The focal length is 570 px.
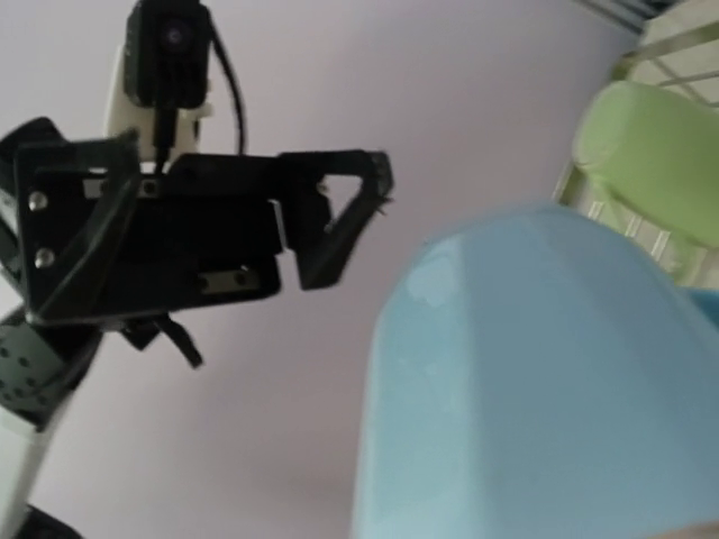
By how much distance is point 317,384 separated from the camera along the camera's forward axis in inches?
25.76

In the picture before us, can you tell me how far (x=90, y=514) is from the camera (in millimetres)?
648

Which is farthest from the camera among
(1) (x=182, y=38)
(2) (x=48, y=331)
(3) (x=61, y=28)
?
(3) (x=61, y=28)

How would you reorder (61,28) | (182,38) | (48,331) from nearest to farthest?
(182,38) < (48,331) < (61,28)

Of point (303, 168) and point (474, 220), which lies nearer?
point (303, 168)

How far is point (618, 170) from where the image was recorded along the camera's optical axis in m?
0.304

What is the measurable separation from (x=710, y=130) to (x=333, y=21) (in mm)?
439

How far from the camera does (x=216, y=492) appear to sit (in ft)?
2.158

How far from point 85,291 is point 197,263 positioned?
0.222ft

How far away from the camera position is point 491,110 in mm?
639

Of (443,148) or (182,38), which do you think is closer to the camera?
(182,38)

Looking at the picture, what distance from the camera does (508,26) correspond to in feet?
2.066

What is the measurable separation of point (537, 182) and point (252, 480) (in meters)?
0.490

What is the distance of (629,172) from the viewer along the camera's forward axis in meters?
0.302

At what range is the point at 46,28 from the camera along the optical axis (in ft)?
1.931

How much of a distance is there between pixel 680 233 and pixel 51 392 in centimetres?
39.0

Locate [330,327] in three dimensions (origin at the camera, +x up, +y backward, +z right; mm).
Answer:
(-65, -649, -26)

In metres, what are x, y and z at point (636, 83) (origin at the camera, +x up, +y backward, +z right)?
(0.111, -0.312, 0.169)

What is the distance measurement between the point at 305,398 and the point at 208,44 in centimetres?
47.8

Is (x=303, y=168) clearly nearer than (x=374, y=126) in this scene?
Yes

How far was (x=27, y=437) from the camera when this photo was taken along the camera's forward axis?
0.327 metres

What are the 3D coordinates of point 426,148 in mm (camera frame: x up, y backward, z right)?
(137, -637, 82)

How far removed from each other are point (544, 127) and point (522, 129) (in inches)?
1.07
